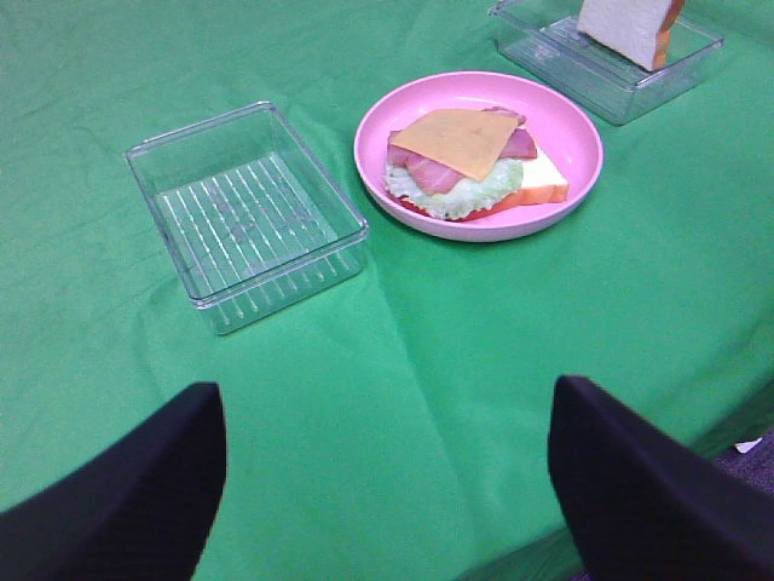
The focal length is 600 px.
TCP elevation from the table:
24.3 cm
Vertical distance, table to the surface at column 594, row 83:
2.7 cm
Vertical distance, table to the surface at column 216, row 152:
1.8 cm
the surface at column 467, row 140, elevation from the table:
4.6 cm
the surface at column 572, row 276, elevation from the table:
0.0 cm
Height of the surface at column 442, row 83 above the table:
2.9 cm
